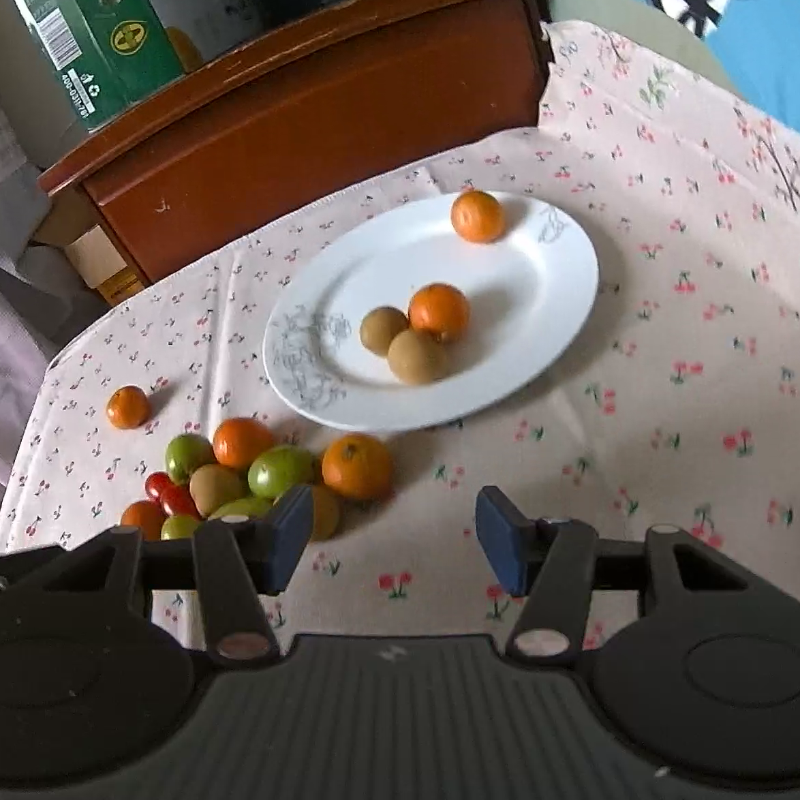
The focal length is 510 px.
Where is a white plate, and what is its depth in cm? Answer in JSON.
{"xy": [535, 274], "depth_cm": 28.5}
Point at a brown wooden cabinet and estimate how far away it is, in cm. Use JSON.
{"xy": [317, 117], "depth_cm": 39.6}
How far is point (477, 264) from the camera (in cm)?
31.0
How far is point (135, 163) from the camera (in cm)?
39.0
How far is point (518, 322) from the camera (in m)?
0.264
